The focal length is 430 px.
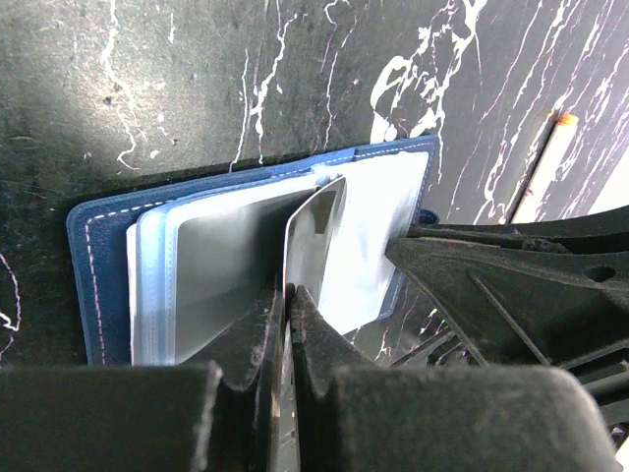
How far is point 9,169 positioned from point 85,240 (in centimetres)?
2.4

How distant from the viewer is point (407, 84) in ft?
0.540

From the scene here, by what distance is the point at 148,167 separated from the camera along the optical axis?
0.348 feet

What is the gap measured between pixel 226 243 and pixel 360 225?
0.067m

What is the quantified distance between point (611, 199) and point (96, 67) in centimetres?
67.8

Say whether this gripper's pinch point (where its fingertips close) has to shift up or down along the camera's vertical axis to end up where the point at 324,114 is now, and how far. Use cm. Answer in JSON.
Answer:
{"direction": "up", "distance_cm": 5.9}

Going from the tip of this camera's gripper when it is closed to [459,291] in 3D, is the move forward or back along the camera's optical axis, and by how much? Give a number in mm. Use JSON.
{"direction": "forward", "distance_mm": 43}

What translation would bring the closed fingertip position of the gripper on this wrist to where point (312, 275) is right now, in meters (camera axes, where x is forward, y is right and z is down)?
(0.025, 0.009, -0.003)

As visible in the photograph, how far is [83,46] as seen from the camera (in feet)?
0.271

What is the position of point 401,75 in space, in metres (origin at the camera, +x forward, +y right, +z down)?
(0.160, 0.032, -0.060)

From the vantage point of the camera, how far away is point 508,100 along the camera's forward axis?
0.235 meters

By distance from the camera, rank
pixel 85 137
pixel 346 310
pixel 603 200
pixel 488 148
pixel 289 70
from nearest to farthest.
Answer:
pixel 85 137, pixel 289 70, pixel 346 310, pixel 488 148, pixel 603 200

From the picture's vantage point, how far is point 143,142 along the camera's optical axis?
0.333ft

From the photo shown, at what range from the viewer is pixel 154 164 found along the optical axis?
0.349ft

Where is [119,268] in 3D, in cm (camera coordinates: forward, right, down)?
(11.1, -5.3, 0.9)

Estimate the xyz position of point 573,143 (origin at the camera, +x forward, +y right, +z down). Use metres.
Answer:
(0.370, 0.219, -0.079)

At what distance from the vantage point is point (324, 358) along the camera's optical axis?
8.2 cm

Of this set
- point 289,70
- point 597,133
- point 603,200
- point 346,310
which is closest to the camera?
point 289,70

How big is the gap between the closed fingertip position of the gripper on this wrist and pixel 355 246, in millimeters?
48

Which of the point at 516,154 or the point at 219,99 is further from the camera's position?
the point at 516,154

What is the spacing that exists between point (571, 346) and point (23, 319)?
0.190 m

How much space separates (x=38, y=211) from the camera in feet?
0.302

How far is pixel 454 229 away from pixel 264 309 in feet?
0.375

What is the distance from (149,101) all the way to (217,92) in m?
0.018

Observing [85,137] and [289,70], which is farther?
[289,70]

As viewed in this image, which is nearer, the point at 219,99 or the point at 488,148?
the point at 219,99

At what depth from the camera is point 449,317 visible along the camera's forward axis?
0.650ft
